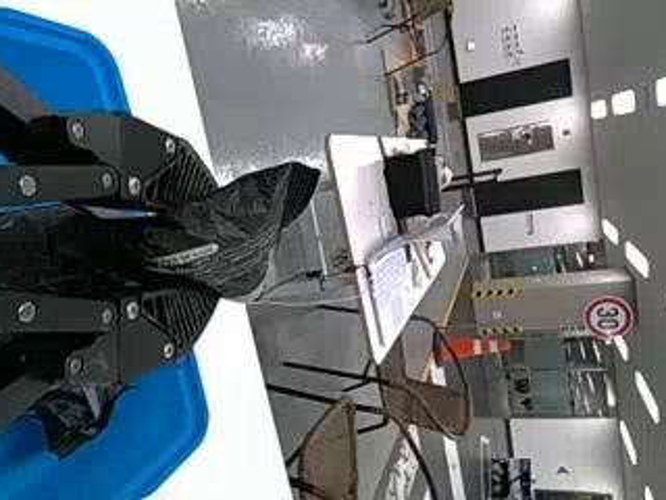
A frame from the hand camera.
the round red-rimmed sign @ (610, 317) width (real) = 0.48 metres
